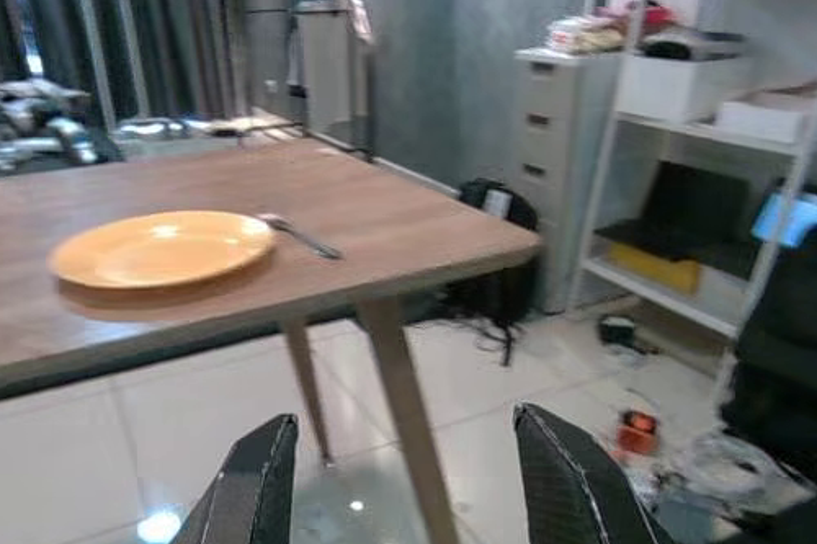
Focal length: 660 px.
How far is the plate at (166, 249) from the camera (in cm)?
59.9
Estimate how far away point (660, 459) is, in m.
1.381
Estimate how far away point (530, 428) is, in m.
0.105
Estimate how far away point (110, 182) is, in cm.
93.7
